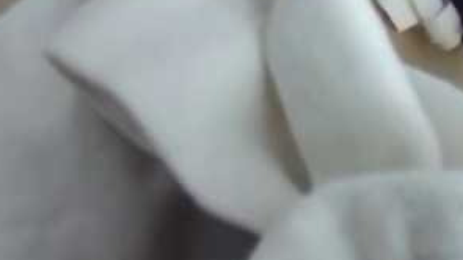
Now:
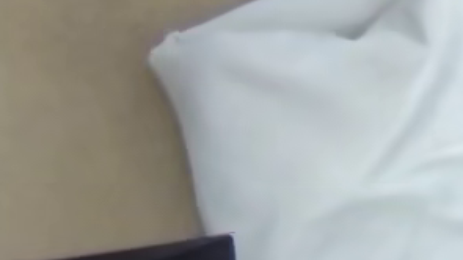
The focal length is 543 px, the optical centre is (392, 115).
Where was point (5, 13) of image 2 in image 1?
out of view
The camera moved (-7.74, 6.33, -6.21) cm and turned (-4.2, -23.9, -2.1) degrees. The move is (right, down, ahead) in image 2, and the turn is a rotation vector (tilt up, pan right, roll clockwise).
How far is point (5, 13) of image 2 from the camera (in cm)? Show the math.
Match in image 1: out of view, so can't triangulate
Depth by eye: about 16.2 cm
